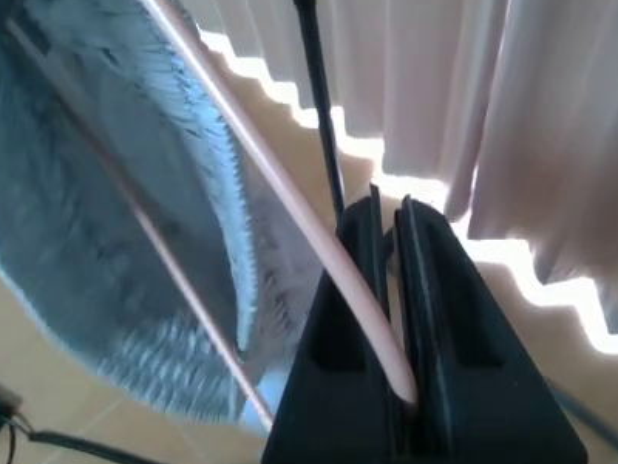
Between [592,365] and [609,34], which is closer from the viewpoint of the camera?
[609,34]

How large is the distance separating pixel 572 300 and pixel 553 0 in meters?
0.682

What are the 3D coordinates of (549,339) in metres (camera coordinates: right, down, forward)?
(0.530, 0.237, 1.051)

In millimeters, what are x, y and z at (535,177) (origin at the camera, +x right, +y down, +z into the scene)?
(411, -99, 869)

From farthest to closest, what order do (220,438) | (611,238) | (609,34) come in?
(220,438) → (611,238) → (609,34)

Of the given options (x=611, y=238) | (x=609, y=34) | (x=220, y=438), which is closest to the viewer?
(x=609, y=34)

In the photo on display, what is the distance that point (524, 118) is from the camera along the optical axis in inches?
31.63

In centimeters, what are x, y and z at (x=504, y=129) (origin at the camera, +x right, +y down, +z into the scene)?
(34.4, -18.0, 84.8)

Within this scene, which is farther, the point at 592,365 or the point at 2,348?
the point at 2,348

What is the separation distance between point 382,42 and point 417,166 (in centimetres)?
33.3

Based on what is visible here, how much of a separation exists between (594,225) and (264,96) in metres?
1.022

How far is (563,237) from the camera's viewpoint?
0.936 metres

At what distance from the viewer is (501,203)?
1017 millimetres

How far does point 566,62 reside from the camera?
654mm

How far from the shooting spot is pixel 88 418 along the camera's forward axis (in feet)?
3.816

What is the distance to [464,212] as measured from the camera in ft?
3.619

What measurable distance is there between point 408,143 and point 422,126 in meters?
0.099

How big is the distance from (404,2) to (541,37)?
0.245 metres

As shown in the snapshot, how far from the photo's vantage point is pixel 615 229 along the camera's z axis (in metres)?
0.819

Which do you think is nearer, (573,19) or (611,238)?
(573,19)

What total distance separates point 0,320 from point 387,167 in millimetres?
1056

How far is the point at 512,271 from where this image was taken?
3.711ft

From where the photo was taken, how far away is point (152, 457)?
108.9cm
